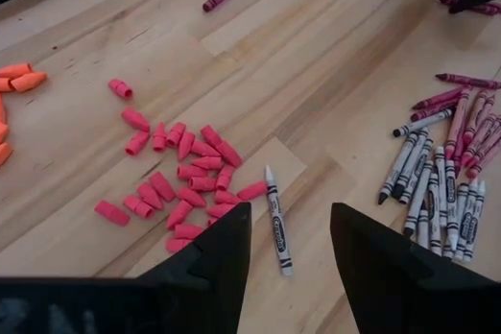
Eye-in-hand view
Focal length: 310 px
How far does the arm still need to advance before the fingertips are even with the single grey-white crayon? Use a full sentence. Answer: The forward distance from the fingertips along the approach axis to the single grey-white crayon is 131 mm.
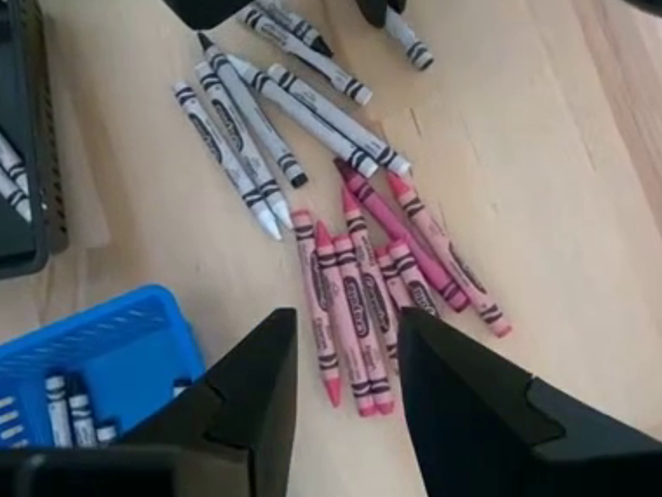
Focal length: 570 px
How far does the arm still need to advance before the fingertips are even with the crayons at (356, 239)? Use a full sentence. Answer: The forward distance from the fingertips along the approach axis to the crayons at (356, 239) is 150 mm.
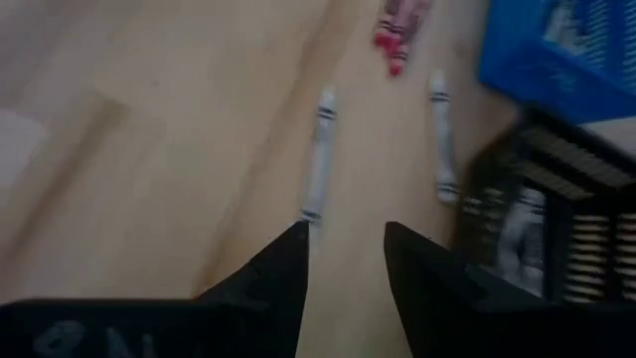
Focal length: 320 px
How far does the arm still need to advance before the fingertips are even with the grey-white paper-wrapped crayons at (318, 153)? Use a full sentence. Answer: The forward distance from the fingertips along the approach axis to the grey-white paper-wrapped crayons at (318, 153) is 87 mm.
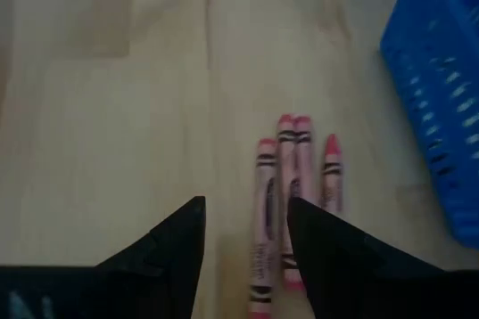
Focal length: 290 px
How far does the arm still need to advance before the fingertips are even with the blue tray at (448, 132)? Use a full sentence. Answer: The forward distance from the fingertips along the approach axis to the blue tray at (448, 132) is 33 mm.
